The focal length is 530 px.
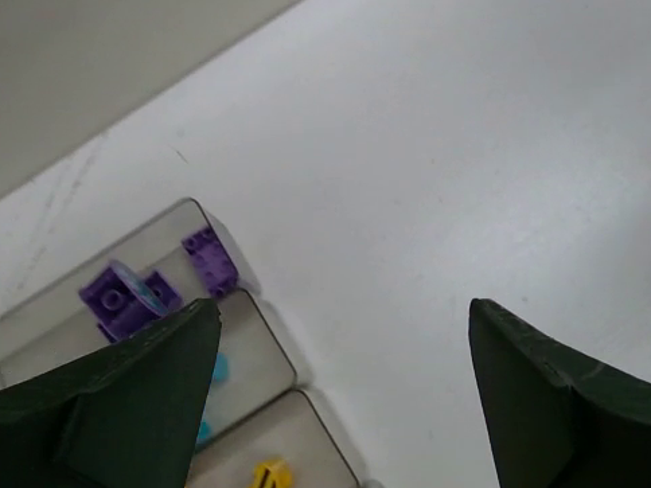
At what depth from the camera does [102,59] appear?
1.391ft

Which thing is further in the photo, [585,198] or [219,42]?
[219,42]

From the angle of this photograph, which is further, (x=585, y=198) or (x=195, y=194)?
(x=195, y=194)

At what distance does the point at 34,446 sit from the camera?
70mm

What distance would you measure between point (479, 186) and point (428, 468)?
0.714ft

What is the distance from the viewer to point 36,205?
47.6 centimetres

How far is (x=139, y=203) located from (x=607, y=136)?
391 mm

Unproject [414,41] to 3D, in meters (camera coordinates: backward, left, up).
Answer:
(-0.455, -0.078, 0.177)

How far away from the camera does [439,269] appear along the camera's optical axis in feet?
1.324

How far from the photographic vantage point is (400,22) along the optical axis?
462 millimetres

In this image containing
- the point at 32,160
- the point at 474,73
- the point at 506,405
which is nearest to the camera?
the point at 506,405

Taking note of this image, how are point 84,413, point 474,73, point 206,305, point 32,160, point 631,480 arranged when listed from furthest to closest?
point 32,160 → point 474,73 → point 206,305 → point 84,413 → point 631,480

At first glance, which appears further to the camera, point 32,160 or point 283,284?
point 32,160

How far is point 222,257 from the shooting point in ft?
1.350

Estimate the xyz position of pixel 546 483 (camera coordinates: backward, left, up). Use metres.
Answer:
(-0.085, -0.037, -0.040)

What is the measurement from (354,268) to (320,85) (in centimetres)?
16.5

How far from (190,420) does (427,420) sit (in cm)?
28.5

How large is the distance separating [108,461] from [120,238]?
39.1 centimetres

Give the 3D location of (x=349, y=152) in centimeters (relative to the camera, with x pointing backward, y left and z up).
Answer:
(-44.0, -2.0, 7.6)

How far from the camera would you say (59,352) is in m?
0.438

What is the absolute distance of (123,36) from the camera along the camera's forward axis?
0.417 m

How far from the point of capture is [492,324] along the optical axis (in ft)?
0.395

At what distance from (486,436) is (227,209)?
269mm
